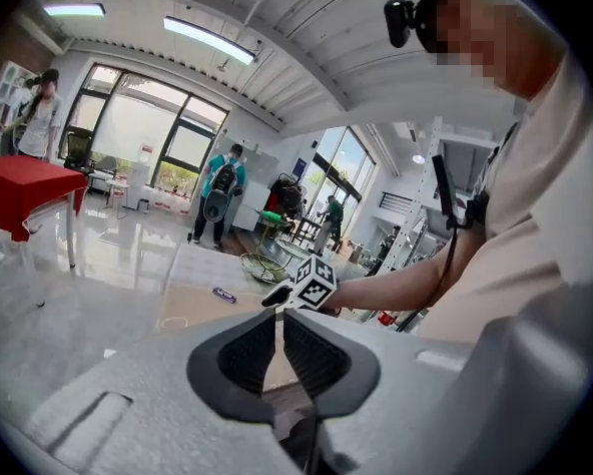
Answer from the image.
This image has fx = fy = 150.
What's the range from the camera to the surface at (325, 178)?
4.8 metres
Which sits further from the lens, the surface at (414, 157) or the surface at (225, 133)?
The surface at (414, 157)
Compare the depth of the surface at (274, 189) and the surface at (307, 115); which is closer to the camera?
The surface at (307, 115)
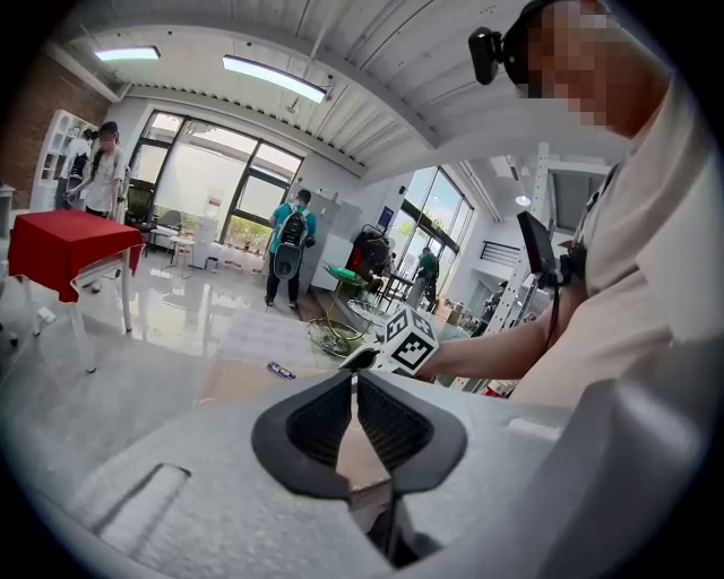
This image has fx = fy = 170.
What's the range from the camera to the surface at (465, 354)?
0.3 metres
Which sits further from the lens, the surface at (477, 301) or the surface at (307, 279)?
The surface at (477, 301)
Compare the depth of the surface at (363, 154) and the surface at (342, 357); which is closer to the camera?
The surface at (342, 357)
